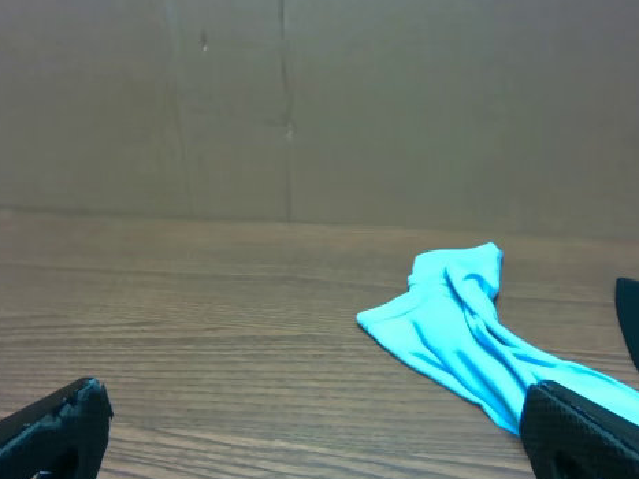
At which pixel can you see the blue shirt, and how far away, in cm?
(470, 325), 38.0 cm

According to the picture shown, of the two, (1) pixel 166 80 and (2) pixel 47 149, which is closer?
(1) pixel 166 80

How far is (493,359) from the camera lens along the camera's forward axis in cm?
34.2

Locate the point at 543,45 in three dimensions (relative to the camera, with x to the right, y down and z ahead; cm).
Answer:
(25.9, -22.3, 51.2)

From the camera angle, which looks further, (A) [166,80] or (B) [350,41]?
(A) [166,80]

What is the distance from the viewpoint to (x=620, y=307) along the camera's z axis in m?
0.44

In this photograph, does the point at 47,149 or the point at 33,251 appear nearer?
the point at 33,251

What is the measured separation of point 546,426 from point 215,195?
598mm

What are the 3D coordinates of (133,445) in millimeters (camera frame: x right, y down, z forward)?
(-127, 141, 300)

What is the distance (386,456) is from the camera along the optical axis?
0.960 feet

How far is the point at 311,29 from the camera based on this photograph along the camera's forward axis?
533 mm

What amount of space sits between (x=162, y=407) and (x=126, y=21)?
0.47m

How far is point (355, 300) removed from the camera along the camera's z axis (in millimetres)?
461

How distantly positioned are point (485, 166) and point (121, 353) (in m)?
0.48

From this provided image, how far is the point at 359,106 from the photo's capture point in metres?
0.56

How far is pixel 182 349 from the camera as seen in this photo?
39.0cm

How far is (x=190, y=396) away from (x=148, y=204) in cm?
39.8

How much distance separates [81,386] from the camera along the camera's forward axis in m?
0.09
